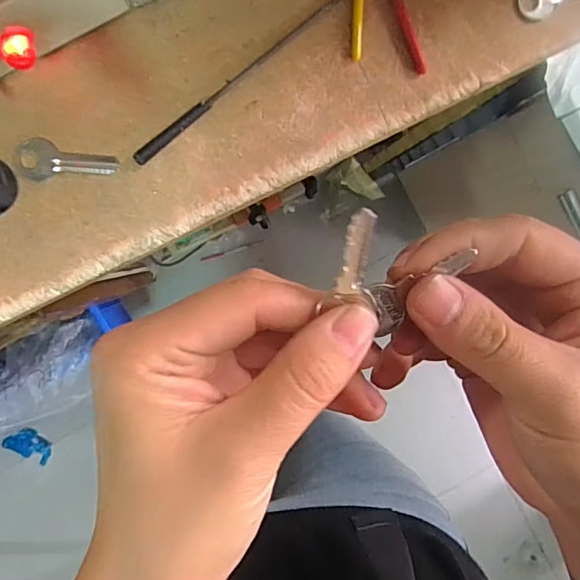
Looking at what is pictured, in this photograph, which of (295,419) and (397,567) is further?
(397,567)

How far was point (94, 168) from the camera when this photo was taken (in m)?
0.251

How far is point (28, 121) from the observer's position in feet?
0.814

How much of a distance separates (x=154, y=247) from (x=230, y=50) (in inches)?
4.27

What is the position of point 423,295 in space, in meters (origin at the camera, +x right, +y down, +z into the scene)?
(0.037, 0.002, 0.133)

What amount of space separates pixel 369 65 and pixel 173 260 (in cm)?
87.3

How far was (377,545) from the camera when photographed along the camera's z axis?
0.941 ft

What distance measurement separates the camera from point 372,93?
25.3cm

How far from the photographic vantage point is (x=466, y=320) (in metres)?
0.135

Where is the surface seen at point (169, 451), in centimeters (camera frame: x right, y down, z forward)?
(-3.1, 4.1, 12.6)

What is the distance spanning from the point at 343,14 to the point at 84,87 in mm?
137

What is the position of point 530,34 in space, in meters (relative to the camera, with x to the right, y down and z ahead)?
(0.127, -0.135, 0.254)

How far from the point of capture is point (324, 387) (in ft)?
0.419

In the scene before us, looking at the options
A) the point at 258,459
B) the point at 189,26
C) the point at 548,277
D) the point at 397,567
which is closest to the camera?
the point at 258,459

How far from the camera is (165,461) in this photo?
125 millimetres

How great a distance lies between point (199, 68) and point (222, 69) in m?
0.012

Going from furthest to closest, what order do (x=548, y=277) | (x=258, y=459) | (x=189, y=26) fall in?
(x=189, y=26) > (x=548, y=277) > (x=258, y=459)

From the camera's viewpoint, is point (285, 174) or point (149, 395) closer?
point (149, 395)

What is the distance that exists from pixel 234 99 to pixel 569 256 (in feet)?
0.582

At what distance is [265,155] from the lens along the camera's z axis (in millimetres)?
255

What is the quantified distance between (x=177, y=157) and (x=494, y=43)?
177mm

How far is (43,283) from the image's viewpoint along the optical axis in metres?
0.255

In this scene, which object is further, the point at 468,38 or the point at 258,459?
the point at 468,38
